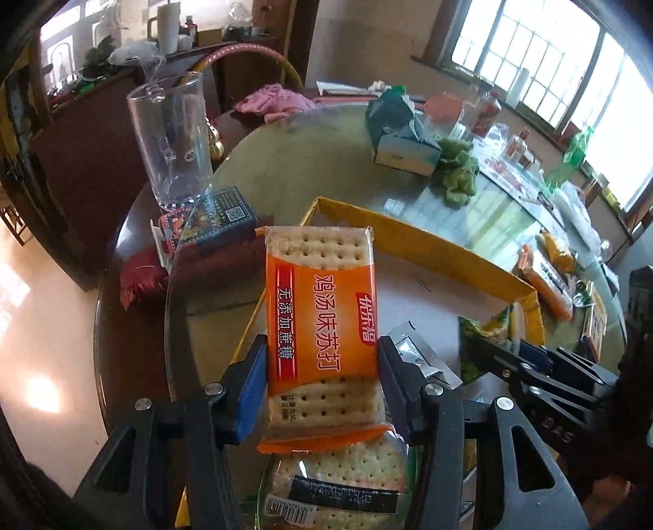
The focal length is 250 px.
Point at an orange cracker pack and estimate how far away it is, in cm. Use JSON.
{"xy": [325, 396], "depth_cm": 10.2}
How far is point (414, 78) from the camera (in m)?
1.106
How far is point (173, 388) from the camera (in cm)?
13.7
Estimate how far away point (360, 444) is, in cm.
11.3
